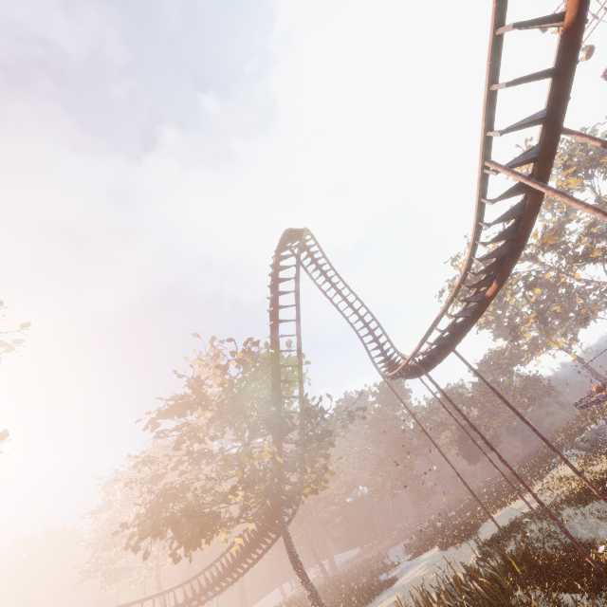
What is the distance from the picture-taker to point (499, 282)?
37.7 feet

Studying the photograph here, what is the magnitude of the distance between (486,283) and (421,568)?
25.9 m

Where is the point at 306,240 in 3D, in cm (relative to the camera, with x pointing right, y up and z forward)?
(28, 532, 2559)

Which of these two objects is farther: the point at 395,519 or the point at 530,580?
the point at 395,519

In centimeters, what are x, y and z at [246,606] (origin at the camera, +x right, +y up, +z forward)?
(-978, -5164, 5172)

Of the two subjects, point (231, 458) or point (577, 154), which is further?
point (577, 154)

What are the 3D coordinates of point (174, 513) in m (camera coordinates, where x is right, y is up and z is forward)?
(-7.16, -11.70, 16.91)

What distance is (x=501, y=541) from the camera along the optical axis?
16.0 metres

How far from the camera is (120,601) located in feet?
195

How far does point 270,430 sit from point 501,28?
63.7 feet

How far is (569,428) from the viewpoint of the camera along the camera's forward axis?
45.5 metres

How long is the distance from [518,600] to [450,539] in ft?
67.8

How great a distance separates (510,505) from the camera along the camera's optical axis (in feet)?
83.2

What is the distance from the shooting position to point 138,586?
6022 centimetres

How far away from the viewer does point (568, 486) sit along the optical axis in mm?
21453

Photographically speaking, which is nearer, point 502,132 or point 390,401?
point 502,132

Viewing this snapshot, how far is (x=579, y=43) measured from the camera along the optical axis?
6.11m

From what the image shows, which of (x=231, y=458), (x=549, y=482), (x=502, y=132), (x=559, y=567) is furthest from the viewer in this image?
(x=549, y=482)

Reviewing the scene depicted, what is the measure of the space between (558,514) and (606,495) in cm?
242

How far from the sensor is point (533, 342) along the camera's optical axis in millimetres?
58250

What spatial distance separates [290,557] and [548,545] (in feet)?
45.5

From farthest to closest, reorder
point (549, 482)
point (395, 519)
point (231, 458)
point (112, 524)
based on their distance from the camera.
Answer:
point (395, 519)
point (112, 524)
point (549, 482)
point (231, 458)

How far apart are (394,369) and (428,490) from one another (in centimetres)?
6193
